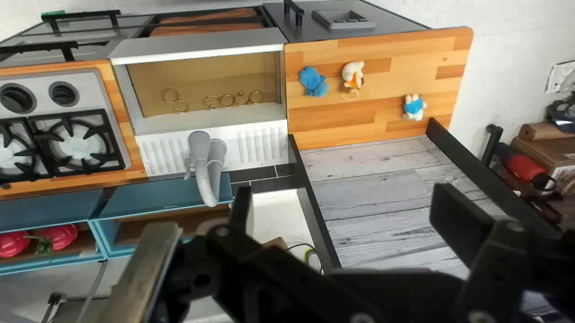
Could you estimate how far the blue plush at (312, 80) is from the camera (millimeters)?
667mm from the camera.
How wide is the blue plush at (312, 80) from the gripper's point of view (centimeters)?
Maybe 4.6cm.
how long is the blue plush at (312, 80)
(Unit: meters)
Around 0.068m, longest side.
